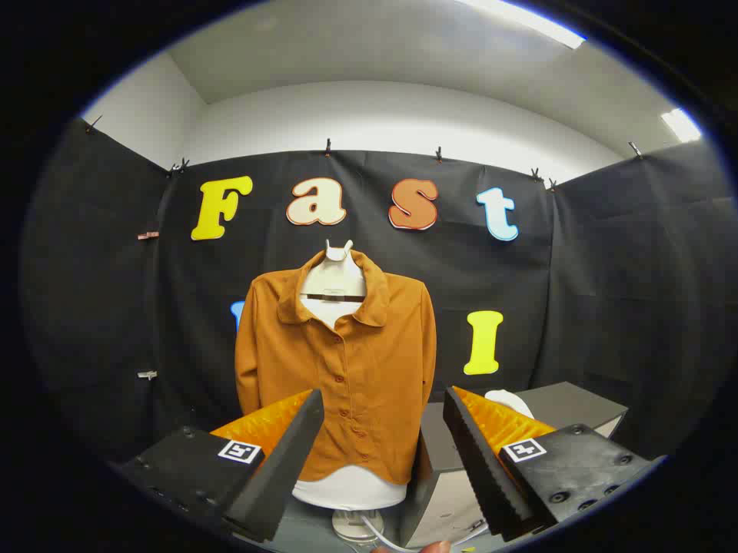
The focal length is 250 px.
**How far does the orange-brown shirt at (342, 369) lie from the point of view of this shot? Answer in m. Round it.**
around 0.48 metres

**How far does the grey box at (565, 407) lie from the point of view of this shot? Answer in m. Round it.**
around 0.41 metres

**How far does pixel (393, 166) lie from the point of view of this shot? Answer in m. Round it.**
around 0.99 metres

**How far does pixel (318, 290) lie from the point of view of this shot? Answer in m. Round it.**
around 0.53 metres

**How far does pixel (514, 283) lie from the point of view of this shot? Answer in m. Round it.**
around 0.96 metres

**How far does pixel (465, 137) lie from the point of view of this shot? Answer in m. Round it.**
around 1.04 metres

